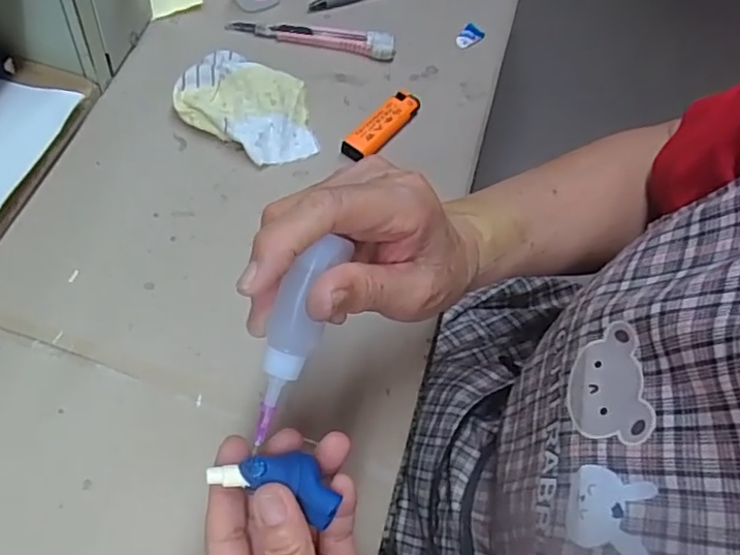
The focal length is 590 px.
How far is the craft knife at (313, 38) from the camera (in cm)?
53.3
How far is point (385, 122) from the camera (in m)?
0.476
